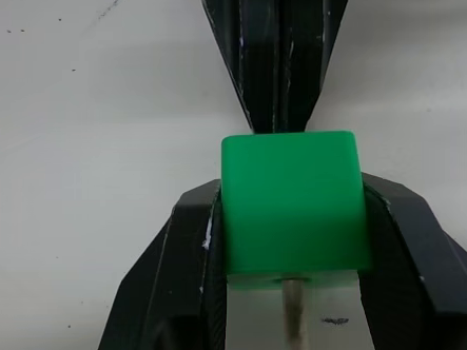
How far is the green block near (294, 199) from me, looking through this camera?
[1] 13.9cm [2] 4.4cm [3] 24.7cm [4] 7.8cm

[4] 7.8cm

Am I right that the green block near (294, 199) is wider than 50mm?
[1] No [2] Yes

[1] No

